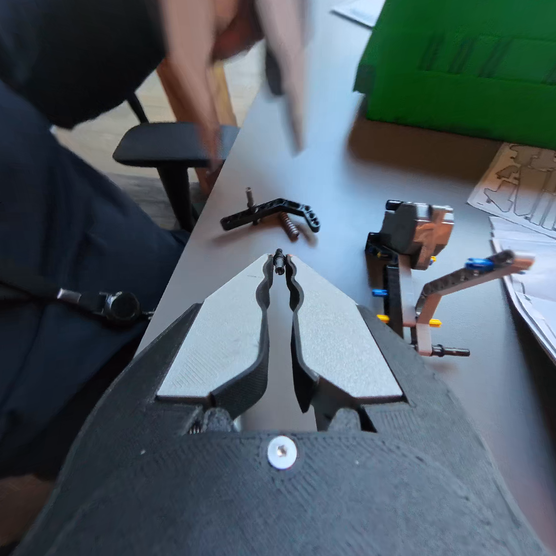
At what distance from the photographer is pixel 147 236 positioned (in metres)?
0.284

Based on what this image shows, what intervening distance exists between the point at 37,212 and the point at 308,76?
33.1 centimetres

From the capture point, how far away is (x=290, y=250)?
20.1 centimetres

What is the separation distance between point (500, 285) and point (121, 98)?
0.421m

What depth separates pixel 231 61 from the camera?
6.362 ft

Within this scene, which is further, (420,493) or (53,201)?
(53,201)

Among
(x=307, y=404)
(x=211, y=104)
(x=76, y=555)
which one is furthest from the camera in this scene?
(x=211, y=104)

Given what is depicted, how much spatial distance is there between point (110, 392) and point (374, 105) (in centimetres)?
31.5

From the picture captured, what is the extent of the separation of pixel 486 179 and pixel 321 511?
0.286m

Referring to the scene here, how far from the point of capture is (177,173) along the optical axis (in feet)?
1.446

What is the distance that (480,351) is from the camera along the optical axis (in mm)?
155

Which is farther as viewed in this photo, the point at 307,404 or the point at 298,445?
the point at 307,404

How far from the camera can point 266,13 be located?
0.157 meters

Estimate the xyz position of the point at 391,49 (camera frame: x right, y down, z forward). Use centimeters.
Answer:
(9.6, -19.3, 21.2)

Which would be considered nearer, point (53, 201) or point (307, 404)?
point (307, 404)

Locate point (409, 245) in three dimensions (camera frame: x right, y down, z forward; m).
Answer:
(0.079, -0.020, 0.149)

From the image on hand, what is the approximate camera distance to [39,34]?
23.8cm

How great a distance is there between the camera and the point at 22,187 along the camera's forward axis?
0.610 ft

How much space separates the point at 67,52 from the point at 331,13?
1.294ft

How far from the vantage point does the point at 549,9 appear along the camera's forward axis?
6.47 inches

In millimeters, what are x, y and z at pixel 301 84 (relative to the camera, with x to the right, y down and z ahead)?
(17, -135, 175)

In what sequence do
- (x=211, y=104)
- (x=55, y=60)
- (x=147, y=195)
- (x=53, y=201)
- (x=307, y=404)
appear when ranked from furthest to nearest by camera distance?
(x=147, y=195), (x=55, y=60), (x=53, y=201), (x=211, y=104), (x=307, y=404)

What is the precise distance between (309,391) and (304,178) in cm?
21.1
